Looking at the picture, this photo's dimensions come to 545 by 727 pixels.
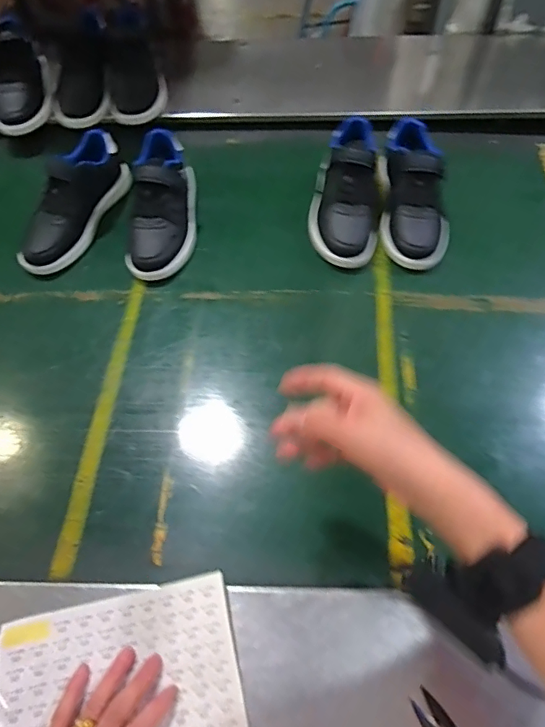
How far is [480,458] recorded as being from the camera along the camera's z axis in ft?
1.801

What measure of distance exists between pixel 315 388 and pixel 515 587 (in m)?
0.190

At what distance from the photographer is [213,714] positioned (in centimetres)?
40.3

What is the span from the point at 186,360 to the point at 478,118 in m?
0.670

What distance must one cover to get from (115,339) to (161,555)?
0.290m

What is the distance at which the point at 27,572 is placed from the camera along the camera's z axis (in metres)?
0.488

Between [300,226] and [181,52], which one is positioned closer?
[300,226]

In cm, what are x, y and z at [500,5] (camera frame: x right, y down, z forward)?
(42.7, -67.3, 90.6)

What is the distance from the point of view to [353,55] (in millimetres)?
1342

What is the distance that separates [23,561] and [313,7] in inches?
85.29

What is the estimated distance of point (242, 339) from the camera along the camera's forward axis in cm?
62.5

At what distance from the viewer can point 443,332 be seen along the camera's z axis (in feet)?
2.097

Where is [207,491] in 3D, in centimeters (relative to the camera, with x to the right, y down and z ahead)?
(-7.1, 14.1, 53.0)

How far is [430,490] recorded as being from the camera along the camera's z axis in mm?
309

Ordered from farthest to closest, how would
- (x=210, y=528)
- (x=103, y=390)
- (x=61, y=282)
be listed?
(x=61, y=282)
(x=103, y=390)
(x=210, y=528)

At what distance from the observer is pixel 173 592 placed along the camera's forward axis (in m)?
0.447

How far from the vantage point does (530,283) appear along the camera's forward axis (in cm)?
68.7

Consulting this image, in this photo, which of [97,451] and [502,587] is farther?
[97,451]

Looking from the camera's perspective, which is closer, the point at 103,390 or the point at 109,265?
the point at 103,390

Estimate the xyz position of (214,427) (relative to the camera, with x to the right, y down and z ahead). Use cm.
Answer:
(-6.9, 7.6, 57.1)

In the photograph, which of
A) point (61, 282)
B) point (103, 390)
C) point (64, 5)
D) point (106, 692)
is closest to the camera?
point (106, 692)

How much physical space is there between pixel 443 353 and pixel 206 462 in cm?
33.1

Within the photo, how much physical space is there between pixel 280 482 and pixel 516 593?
27.9 cm
